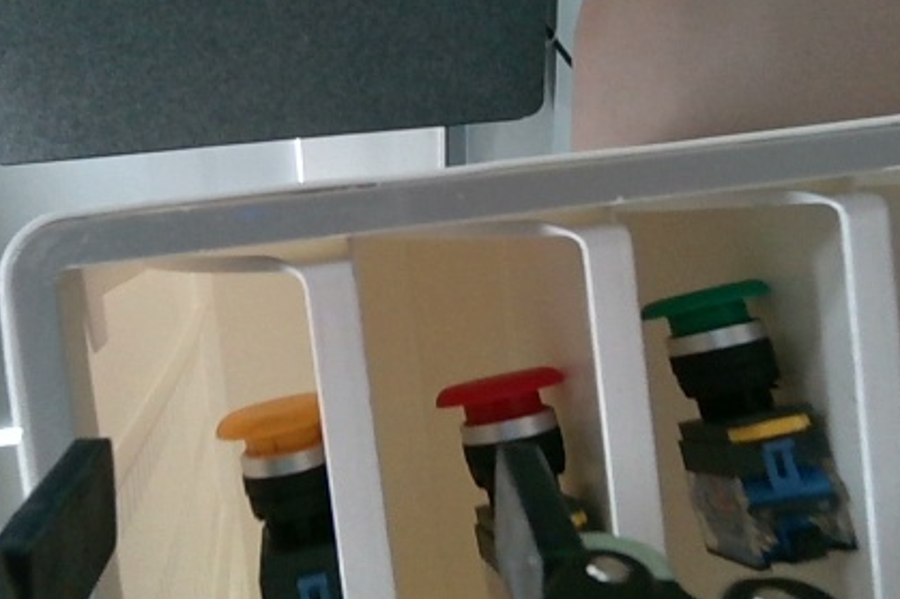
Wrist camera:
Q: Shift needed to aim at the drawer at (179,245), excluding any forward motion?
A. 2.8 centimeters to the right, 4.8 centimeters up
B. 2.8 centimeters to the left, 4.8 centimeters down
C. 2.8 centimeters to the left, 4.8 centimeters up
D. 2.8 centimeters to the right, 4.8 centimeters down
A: C.
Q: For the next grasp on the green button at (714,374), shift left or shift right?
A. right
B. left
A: A.
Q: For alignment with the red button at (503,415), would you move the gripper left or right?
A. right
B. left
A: A.
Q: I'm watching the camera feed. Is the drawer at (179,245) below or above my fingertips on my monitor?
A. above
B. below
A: A.
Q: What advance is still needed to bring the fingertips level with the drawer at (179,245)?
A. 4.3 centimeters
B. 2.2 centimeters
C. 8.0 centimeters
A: B.
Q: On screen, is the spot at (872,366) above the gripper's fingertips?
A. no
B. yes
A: B.
